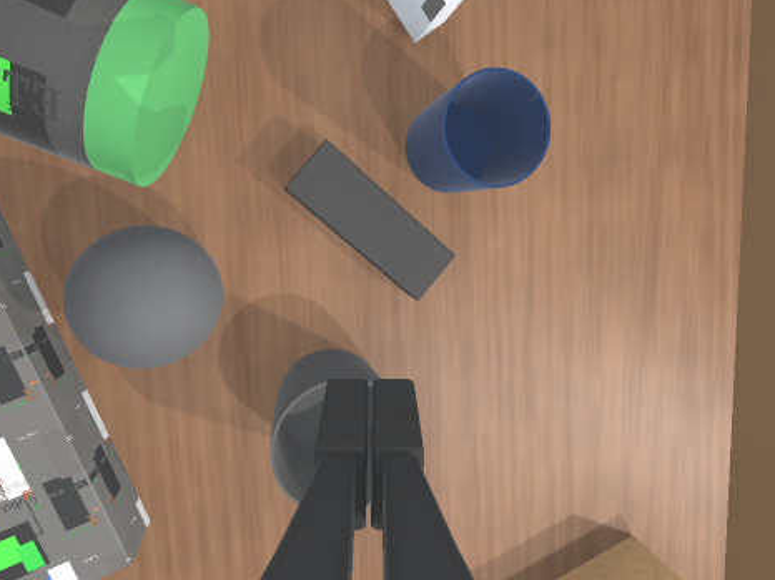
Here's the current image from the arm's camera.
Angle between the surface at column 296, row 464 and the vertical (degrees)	3
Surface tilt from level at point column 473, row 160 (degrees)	0
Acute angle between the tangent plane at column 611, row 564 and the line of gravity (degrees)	0
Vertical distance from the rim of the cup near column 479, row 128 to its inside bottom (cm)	5.2
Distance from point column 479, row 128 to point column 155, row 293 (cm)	16.8
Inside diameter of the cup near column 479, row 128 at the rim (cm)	4.4
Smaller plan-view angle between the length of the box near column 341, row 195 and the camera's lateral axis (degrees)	41
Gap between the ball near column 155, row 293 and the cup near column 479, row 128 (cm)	10.1
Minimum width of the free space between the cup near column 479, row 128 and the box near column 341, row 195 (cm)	1.9
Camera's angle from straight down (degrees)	16
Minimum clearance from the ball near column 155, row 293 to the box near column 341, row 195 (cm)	4.3
